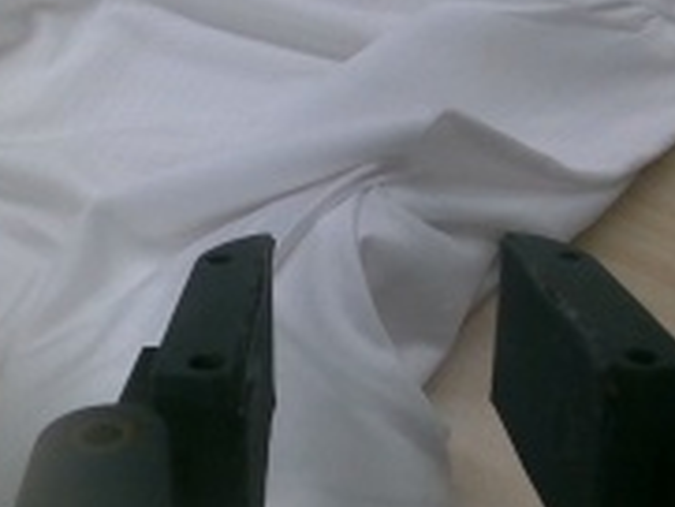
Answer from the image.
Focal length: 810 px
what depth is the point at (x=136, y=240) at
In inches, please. That's 6.5 in.
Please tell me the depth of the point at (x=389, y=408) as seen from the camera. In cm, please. It's 13.3 cm away.
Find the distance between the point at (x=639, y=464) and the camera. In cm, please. About 7.6 cm.
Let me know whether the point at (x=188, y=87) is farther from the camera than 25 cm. nope
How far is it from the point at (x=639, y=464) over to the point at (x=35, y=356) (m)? My estimate is 0.115 m.
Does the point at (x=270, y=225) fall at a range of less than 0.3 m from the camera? yep
